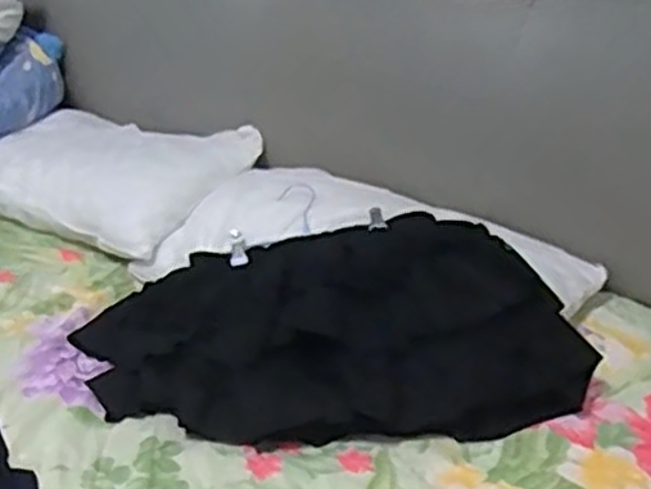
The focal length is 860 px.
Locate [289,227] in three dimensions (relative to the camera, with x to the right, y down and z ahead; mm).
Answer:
(-48, -20, 1129)

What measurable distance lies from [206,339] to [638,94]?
0.582m

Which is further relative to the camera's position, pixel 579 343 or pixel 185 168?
pixel 185 168

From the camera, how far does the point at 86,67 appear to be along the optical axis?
1372 mm

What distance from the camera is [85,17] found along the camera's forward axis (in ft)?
4.409

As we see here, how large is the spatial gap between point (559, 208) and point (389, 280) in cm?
29.9

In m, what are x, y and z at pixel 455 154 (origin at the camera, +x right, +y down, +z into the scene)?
(0.163, -0.114, 1.193)

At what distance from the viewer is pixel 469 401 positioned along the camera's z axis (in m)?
0.942

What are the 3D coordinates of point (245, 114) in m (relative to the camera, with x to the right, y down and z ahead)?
(-0.121, -0.190, 1.300)

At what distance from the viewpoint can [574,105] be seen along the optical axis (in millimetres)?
1134

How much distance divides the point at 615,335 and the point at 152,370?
56.4 centimetres

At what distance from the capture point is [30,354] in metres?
0.989

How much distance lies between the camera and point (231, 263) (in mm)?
1103

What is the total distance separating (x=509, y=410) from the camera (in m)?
0.947

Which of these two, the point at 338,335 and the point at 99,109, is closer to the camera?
the point at 338,335

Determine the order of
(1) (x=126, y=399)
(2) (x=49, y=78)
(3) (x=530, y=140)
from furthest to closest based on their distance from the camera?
(2) (x=49, y=78), (3) (x=530, y=140), (1) (x=126, y=399)

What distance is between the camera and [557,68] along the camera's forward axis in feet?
3.705

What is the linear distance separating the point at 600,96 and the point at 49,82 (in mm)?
799

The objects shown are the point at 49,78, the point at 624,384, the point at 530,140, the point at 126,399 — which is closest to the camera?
the point at 126,399

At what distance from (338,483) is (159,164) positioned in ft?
1.942

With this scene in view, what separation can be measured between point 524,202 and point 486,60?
0.184 metres

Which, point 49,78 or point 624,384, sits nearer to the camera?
point 624,384

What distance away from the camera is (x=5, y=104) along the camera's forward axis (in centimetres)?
130.5
